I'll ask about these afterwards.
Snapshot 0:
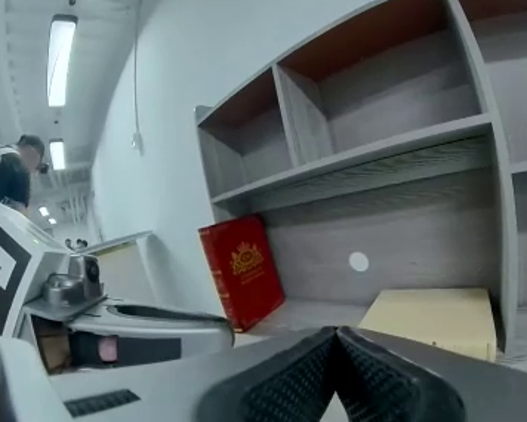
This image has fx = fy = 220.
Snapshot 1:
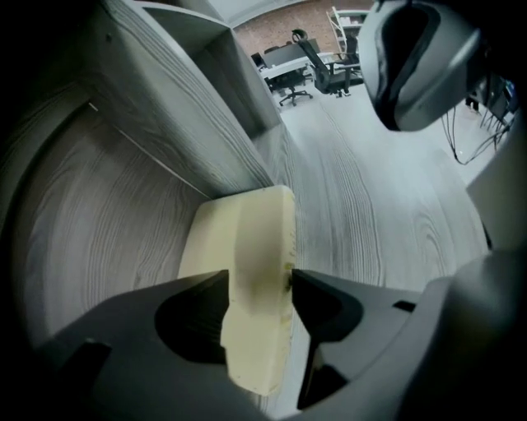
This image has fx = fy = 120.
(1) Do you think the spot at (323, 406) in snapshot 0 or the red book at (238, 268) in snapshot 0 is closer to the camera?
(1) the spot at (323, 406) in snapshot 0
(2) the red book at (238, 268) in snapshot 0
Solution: 1
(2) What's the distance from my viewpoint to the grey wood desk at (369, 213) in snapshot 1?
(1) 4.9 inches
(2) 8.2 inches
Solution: 1
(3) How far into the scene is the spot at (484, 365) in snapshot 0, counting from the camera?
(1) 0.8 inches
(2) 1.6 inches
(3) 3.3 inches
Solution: 2
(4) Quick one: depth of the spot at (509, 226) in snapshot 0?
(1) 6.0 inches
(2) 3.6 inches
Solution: 1
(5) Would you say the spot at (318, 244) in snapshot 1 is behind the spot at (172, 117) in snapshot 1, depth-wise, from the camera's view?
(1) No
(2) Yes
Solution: 2
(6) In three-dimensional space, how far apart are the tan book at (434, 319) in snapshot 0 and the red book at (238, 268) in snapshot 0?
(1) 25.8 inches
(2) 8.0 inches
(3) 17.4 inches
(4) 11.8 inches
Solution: 3
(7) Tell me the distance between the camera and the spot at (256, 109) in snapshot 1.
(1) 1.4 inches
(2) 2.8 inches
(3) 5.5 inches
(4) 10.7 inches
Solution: 4
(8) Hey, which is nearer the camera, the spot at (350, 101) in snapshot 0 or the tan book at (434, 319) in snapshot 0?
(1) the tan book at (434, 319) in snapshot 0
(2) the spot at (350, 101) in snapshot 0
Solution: 1
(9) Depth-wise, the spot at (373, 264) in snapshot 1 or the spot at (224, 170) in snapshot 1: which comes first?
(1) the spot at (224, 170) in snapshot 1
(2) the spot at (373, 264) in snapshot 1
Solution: 2
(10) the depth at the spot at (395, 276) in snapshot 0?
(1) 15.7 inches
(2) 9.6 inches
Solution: 1
